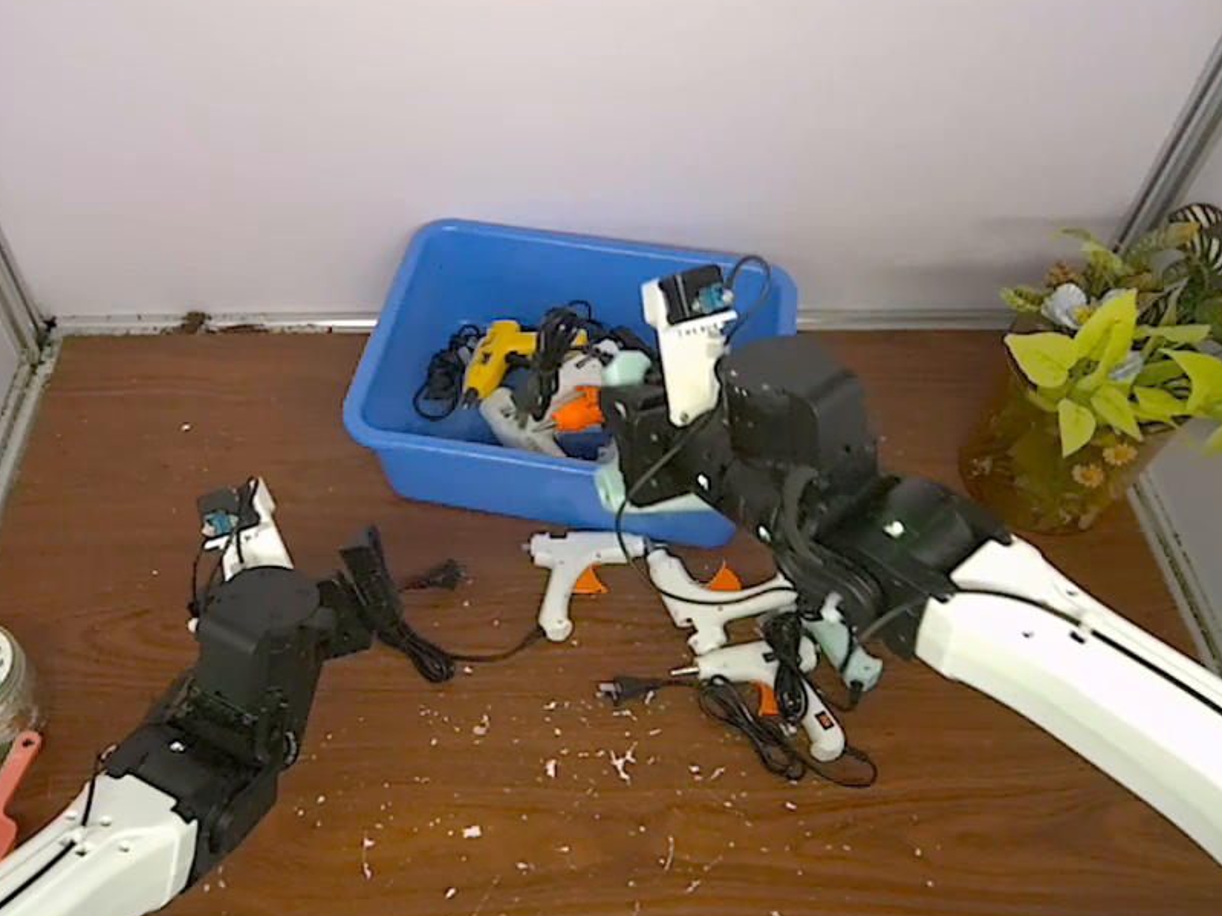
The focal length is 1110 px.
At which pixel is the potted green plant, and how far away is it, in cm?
(1118, 354), 88.4 cm
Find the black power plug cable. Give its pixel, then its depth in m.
(367, 584), 0.770 m
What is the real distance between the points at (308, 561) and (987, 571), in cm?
42.7
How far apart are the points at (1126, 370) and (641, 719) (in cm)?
49.4
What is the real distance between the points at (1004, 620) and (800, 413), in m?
0.134
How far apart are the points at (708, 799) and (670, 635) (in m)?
0.150
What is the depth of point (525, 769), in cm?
91.8
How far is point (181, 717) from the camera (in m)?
0.664
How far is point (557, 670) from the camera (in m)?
0.972
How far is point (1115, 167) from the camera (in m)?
1.117
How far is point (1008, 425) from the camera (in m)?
1.129
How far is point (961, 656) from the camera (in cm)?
53.0
